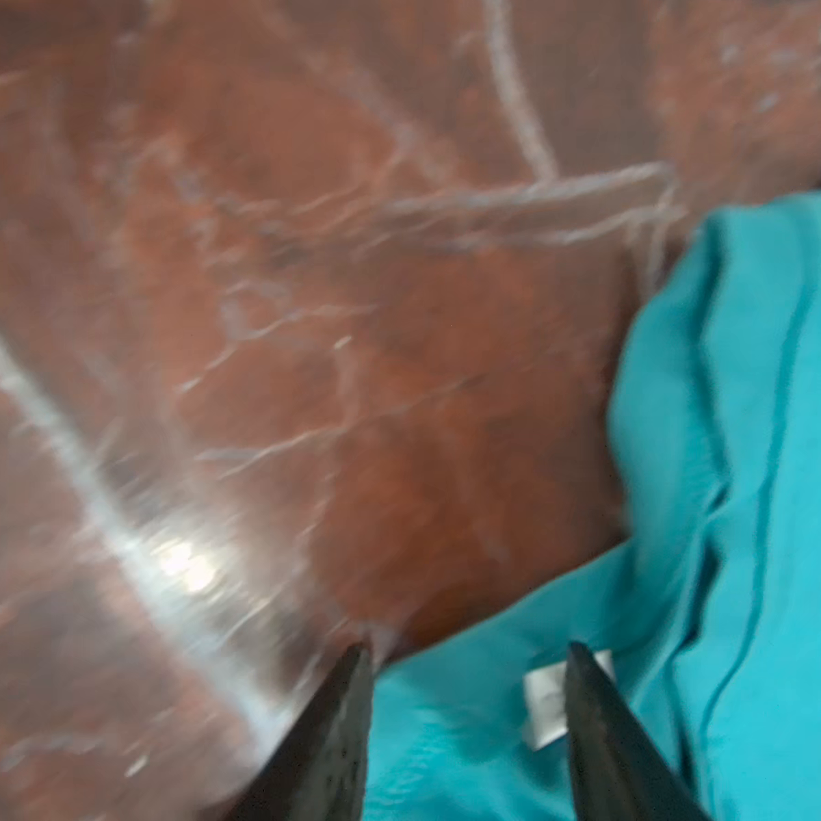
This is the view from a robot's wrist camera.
From where the fingers are now, what move reaches the white neck tag? Give all three directions. Reply in plain English.
To get to the white neck tag: 1.8 cm right, 1.0 cm down and 0.1 cm forward.
